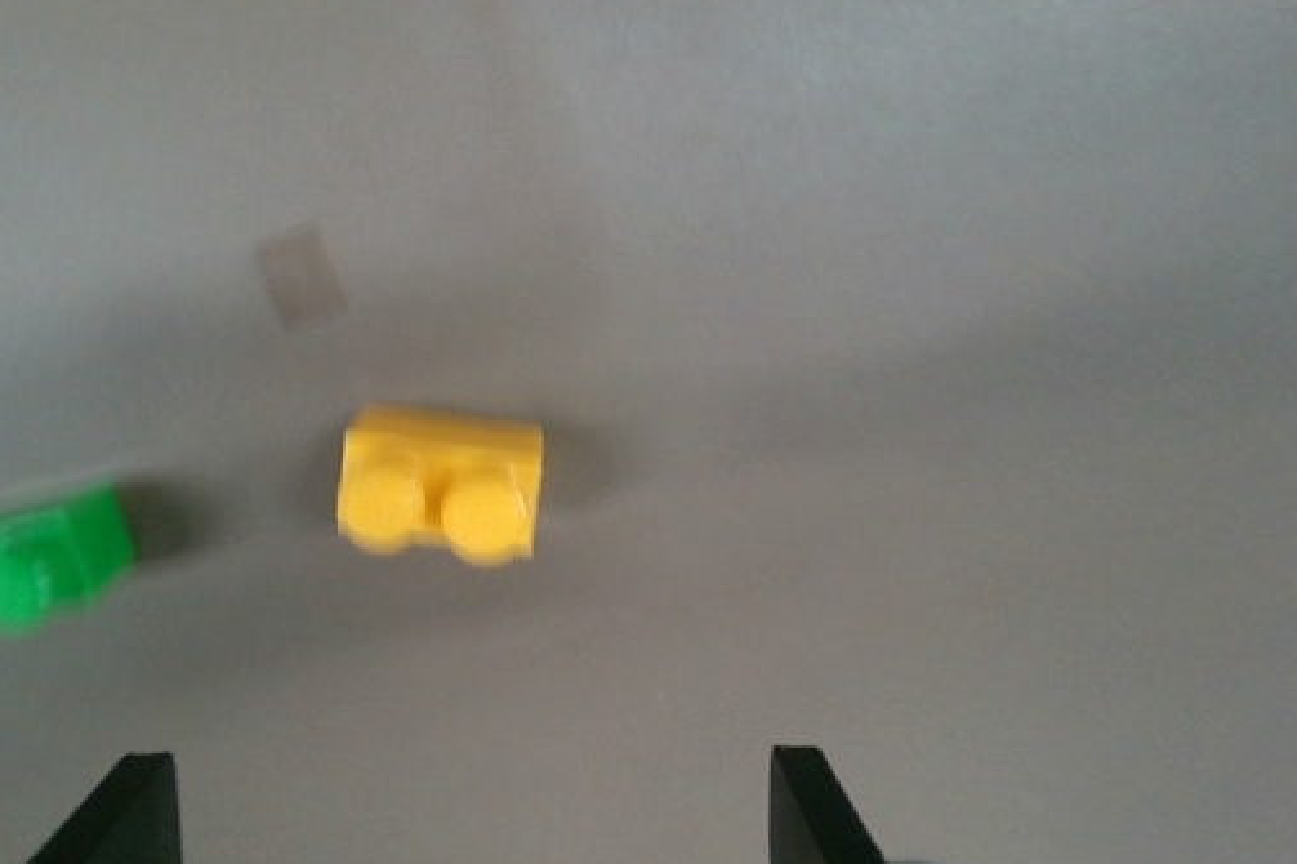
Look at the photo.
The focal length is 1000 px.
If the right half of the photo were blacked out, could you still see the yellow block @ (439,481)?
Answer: yes
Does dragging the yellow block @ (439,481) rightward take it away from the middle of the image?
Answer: no
